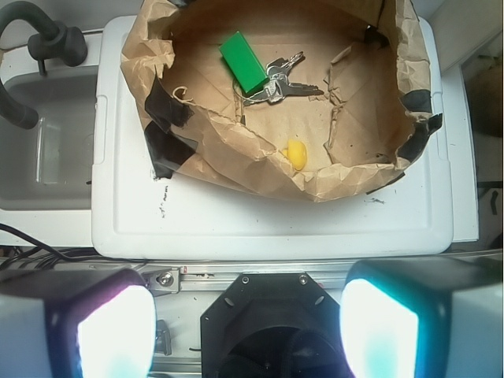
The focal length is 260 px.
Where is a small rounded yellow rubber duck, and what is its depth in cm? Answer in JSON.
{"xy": [294, 153], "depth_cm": 28.1}
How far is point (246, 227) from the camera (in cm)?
29.2
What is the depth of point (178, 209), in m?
0.297
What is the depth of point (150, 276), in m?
0.292
